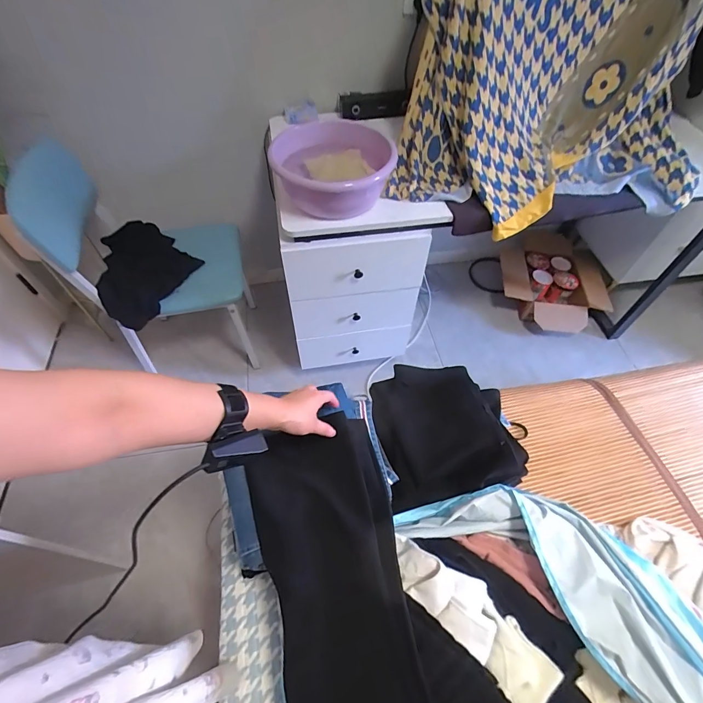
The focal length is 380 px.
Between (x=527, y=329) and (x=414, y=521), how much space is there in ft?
4.27

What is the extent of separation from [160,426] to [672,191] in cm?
131.4

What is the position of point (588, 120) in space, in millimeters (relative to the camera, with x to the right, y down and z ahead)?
(673, -658, 1088)

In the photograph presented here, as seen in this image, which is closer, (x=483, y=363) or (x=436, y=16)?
(x=436, y=16)

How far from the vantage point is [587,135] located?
1.08 m

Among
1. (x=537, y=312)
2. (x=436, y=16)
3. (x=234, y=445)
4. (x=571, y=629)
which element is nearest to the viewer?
(x=234, y=445)

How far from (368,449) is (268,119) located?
44.80 inches

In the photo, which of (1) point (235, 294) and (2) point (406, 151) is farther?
(1) point (235, 294)

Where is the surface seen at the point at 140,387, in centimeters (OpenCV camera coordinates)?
(-19.8, 3.4, 35.9)

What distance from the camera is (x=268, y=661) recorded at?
2.137 feet

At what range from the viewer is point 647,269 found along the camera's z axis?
157.3 cm

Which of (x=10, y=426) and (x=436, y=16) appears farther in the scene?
(x=436, y=16)

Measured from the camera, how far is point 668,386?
3.170 ft

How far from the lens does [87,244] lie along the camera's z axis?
144.5cm

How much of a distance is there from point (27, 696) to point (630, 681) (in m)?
0.67

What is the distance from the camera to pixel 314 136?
3.185 ft

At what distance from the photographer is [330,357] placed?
140.0cm

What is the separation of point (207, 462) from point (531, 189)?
1.02 metres

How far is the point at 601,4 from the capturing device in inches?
37.13

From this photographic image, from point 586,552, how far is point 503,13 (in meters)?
1.13

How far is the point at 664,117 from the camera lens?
110.2cm

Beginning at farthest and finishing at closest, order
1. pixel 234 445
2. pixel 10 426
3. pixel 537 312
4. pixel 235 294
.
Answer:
pixel 537 312, pixel 235 294, pixel 234 445, pixel 10 426

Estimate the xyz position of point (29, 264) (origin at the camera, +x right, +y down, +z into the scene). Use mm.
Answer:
(-1243, -337, 1478)
